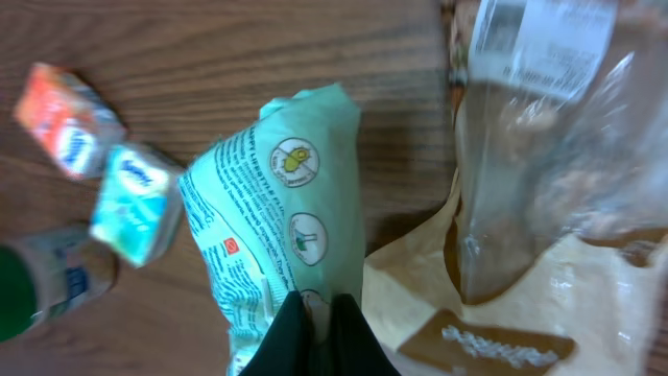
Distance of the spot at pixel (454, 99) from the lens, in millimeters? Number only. 157
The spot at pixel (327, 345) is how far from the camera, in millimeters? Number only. 80
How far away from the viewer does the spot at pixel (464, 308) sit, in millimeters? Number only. 160
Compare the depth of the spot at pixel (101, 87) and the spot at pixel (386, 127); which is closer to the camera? spot at pixel (386, 127)
